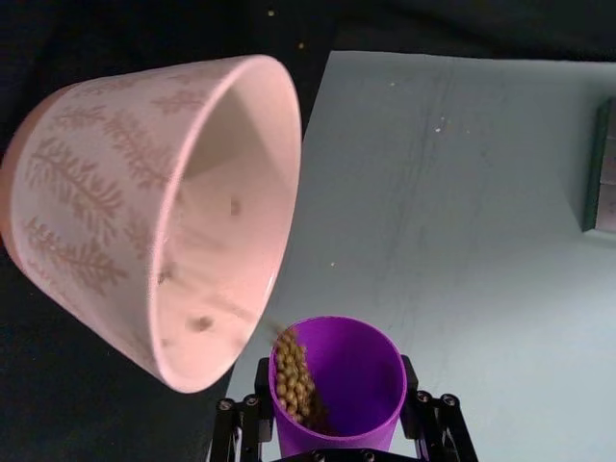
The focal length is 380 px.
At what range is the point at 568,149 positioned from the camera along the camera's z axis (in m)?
0.725

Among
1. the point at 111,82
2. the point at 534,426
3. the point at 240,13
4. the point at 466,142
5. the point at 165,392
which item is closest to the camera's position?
the point at 111,82

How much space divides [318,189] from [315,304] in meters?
0.235

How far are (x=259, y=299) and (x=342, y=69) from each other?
29.81 inches

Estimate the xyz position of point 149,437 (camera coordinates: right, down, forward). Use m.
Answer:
(-0.120, 0.157, 0.286)

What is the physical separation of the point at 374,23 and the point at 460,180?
1.142 ft

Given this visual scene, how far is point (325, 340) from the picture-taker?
0.532ft

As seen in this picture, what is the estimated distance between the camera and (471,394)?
65.5cm

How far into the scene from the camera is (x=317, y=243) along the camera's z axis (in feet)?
2.490

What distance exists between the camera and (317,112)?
2.710 feet

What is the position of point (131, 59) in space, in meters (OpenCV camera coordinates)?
(-0.083, -0.082, 0.178)

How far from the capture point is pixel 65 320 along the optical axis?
0.578 feet

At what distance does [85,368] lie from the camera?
0.199 m

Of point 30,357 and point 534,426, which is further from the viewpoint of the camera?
point 534,426

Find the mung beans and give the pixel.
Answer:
(294,377)

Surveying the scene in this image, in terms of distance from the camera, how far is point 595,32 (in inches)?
26.17

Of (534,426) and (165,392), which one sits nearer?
(165,392)

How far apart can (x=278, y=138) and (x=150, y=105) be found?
9.1 cm
